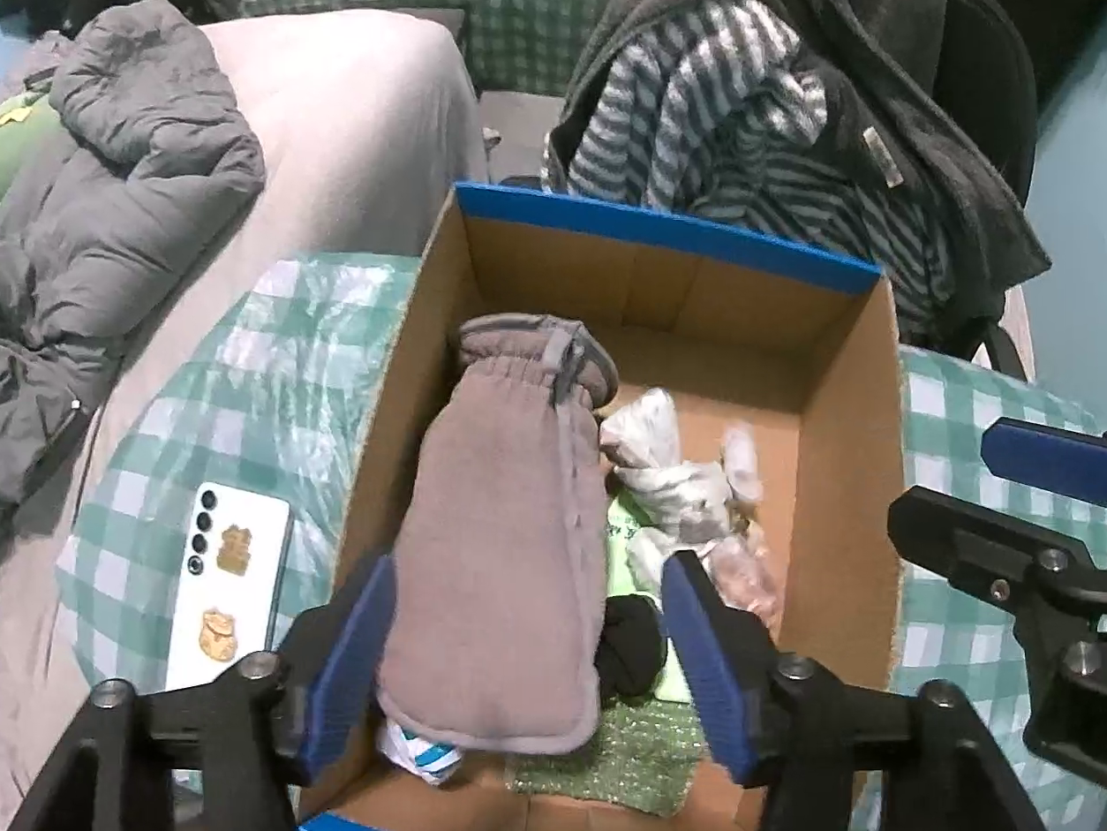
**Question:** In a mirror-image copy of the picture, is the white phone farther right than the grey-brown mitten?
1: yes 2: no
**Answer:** 1

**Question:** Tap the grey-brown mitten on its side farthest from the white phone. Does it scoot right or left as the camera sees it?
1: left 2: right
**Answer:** 1

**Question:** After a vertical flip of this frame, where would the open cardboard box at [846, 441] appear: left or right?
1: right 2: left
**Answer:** 1

